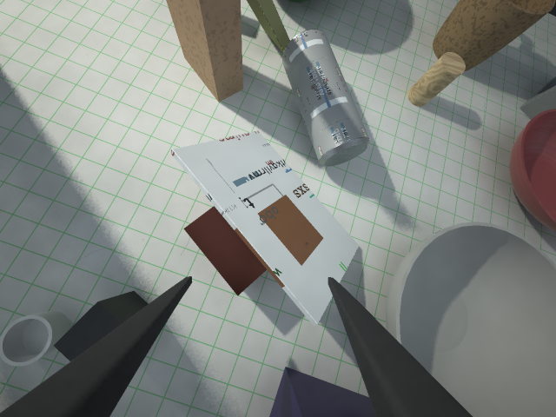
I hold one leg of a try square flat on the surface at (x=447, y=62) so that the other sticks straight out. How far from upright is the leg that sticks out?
1 deg
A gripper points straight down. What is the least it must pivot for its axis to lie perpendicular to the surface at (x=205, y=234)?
0 deg
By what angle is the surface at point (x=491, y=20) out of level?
89 deg
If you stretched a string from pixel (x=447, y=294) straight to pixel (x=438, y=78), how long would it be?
0.24 m
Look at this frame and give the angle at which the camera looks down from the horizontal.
75 deg
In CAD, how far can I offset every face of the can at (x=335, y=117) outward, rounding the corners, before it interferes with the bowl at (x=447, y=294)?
0.10 m
